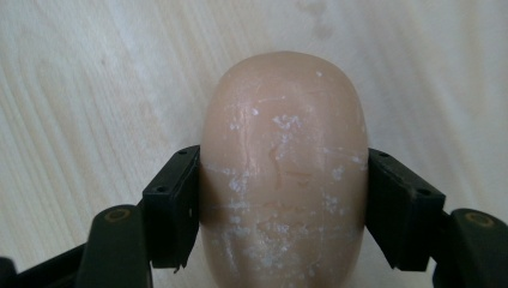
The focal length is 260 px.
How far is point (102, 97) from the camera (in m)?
0.111
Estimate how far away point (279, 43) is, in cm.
11.2
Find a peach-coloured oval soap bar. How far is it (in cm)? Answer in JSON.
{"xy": [283, 173], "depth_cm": 7.1}
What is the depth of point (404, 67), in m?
0.115
